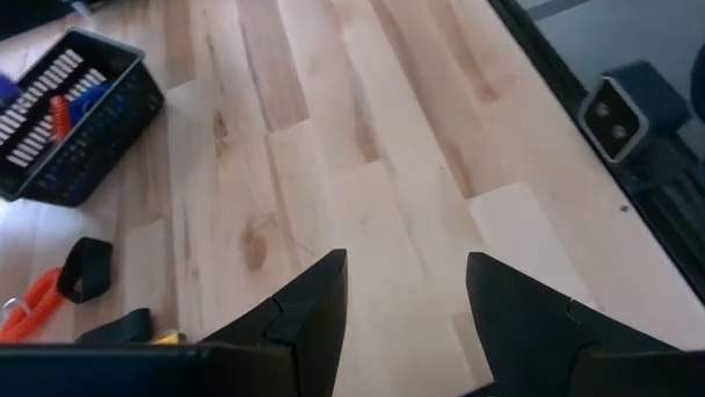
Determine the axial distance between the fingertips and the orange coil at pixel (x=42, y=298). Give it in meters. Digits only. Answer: 0.154
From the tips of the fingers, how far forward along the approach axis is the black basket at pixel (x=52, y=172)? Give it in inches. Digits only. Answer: 7.4
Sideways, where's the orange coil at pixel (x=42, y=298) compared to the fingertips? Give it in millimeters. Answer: left: 273
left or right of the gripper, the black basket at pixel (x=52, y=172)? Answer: left
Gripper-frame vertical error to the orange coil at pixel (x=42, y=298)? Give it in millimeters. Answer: down: 112
